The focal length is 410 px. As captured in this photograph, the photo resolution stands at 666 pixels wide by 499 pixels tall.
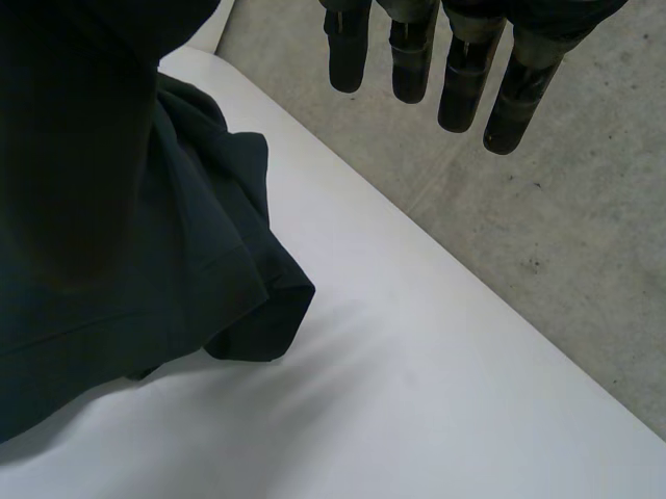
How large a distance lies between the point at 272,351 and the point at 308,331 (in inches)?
2.47

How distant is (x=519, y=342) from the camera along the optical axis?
0.555 metres

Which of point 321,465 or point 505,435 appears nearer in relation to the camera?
point 321,465

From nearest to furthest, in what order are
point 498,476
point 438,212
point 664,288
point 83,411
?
point 83,411
point 498,476
point 664,288
point 438,212

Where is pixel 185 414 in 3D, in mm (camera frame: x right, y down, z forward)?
(-84, 98, 238)

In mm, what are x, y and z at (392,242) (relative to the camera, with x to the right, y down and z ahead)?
(91, -5, 592)

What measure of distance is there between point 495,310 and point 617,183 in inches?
9.28

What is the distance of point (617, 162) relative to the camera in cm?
54.4

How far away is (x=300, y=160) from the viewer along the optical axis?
662mm

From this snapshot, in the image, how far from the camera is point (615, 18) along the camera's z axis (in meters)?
0.523

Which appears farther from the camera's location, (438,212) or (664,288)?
(438,212)

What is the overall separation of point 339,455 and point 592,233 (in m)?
0.499

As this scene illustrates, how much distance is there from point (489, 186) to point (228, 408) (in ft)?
1.748

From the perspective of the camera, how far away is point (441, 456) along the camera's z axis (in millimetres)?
312

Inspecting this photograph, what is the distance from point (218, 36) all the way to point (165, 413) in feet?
2.821

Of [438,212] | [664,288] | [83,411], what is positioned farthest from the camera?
[438,212]

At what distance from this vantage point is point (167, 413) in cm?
23.3

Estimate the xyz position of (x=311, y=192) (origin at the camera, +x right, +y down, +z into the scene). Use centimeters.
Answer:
(-2.5, -7.6, 58.4)

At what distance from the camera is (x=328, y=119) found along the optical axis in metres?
0.784

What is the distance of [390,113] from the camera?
2.338ft

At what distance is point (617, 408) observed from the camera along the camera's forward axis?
0.565 metres

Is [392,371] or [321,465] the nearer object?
[321,465]

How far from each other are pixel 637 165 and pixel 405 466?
501 millimetres
